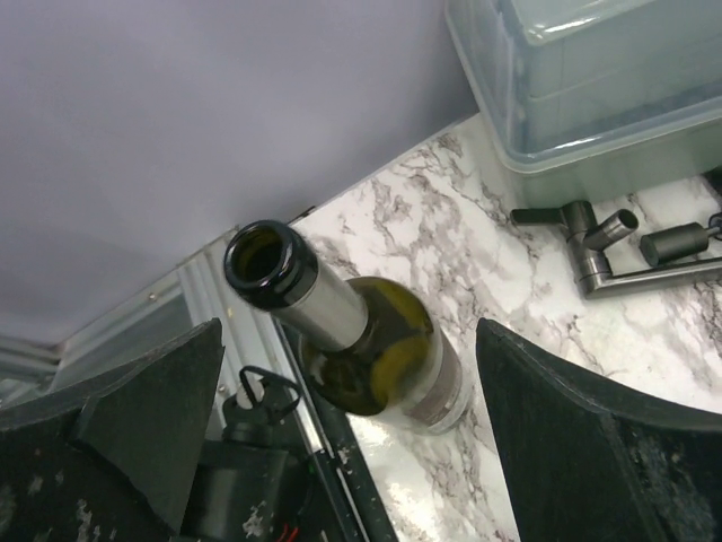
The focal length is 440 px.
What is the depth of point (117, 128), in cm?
38.2
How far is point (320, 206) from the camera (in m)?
0.517
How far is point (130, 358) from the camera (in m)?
0.511
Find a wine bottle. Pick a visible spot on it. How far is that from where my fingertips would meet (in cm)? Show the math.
Where the fingertips would meet: at (347, 332), depth ≈ 14.9 cm
Wine bottle: at (377, 356), depth ≈ 20.9 cm
Ahead = object depth - fingertip depth = 20.9 - 14.9 = 6.0 cm
Right of the fingertips ≈ 1.2 cm
Down from the fingertips ≈ 1.9 cm
Total distance = sqrt(ahead^2 + right^2 + down^2) = sqrt(6.0^2 + 1.2^2 + 1.9^2) = 6.4 cm
